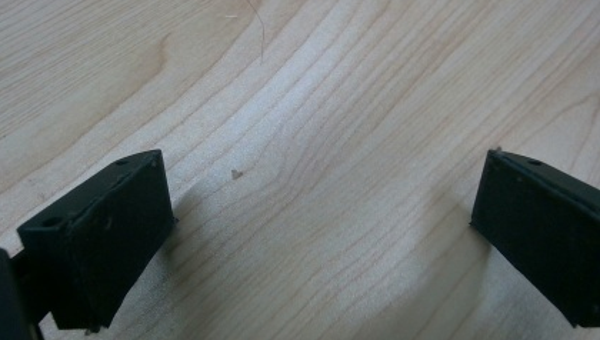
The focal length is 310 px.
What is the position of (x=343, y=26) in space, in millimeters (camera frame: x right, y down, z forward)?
(20, -66, 142)

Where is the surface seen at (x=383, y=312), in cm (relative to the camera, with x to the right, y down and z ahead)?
(2.7, 4.6, 10.0)

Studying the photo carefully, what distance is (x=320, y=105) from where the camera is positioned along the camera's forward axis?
127 millimetres

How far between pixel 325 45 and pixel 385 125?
0.046 m

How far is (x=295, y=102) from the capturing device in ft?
0.419

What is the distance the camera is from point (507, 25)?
0.143m

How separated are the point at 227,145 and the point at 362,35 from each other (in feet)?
0.259

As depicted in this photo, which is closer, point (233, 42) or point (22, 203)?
point (22, 203)

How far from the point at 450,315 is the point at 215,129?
0.107 m

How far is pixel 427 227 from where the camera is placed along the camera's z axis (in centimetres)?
11.0

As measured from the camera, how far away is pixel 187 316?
0.099 m

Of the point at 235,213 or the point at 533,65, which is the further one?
the point at 533,65

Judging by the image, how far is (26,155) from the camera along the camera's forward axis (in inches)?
4.69

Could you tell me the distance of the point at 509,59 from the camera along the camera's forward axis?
0.136 metres

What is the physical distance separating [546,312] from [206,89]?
0.143 m

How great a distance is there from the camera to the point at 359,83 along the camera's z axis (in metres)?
0.131

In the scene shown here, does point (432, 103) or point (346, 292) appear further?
point (432, 103)

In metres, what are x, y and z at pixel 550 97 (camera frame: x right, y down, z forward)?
(0.105, -0.030, 0.129)

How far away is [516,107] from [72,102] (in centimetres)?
18.4

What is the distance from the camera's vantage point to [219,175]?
116 mm
